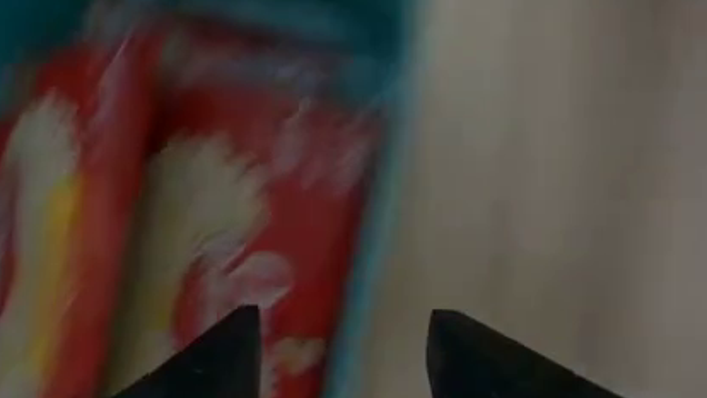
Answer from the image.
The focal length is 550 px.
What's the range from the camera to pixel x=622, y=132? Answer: Around 19.9 centimeters
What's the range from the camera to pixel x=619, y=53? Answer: Around 20.1 centimeters
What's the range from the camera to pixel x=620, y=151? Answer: Around 19.8 centimeters
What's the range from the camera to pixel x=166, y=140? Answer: Around 16.9 centimeters
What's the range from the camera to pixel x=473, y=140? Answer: Around 20.8 centimeters
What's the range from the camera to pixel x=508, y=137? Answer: Around 20.6 centimeters
